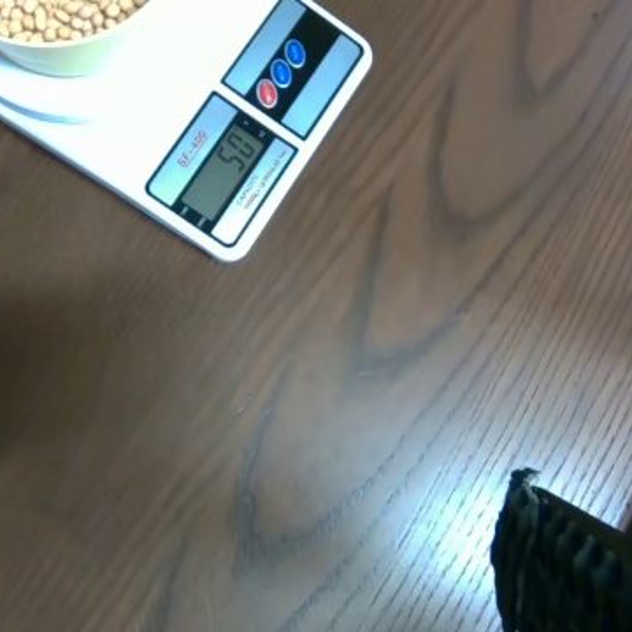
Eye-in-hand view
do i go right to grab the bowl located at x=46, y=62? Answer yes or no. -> No.
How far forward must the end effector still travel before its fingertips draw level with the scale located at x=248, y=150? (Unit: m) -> 0.241 m.
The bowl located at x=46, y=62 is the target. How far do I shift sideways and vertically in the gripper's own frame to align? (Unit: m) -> 0.087 m to the left, 0.063 m up.
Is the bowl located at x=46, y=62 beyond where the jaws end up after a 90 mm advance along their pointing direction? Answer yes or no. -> Yes.
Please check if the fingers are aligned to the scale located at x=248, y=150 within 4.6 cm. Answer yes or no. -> Yes.
